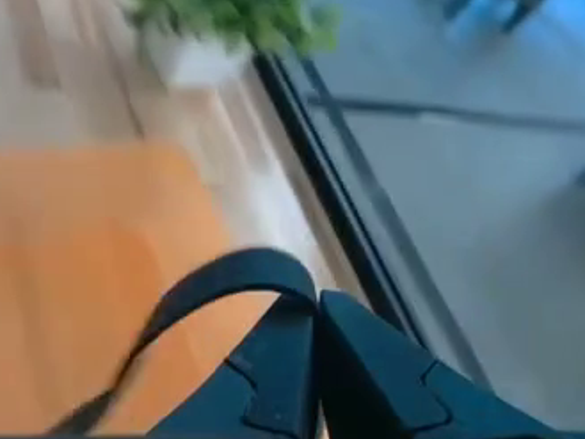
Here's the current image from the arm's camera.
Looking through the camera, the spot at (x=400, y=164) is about 223 centimetres away.
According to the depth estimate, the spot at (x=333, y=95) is 228 centimetres from the camera.
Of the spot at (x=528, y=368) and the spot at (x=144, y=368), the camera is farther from the spot at (x=528, y=368).
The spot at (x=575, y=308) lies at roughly 224 centimetres from the camera.
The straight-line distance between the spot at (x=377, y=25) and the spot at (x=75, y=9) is 256 centimetres.
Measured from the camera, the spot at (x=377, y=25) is 283 centimetres away.
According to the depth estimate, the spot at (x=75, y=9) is 46 centimetres from the camera.
